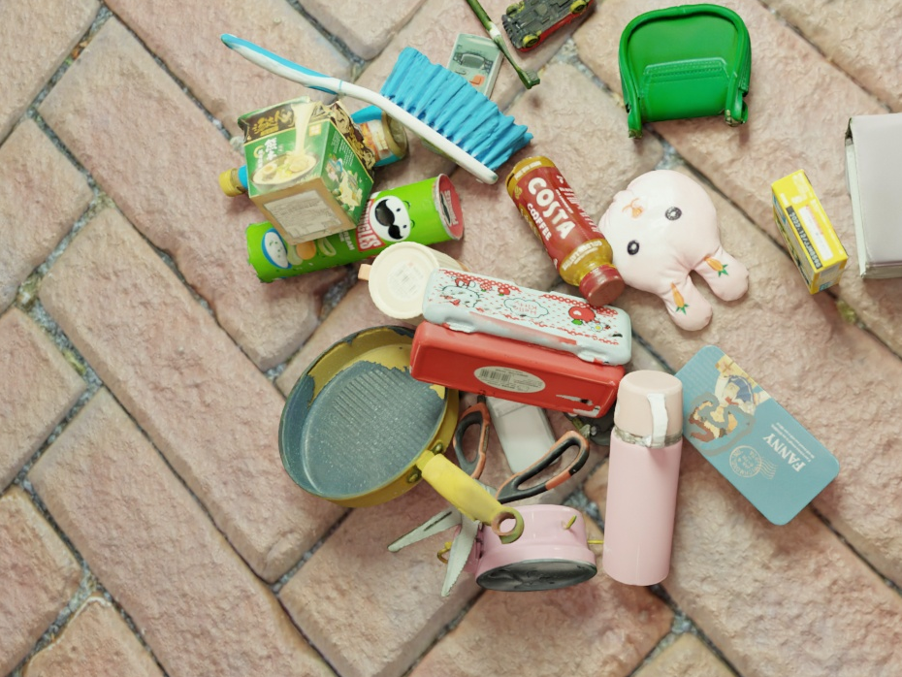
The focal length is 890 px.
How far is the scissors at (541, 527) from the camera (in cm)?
85.1
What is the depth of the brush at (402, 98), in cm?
91.5
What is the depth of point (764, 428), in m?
0.81
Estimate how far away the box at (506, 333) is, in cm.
85.3
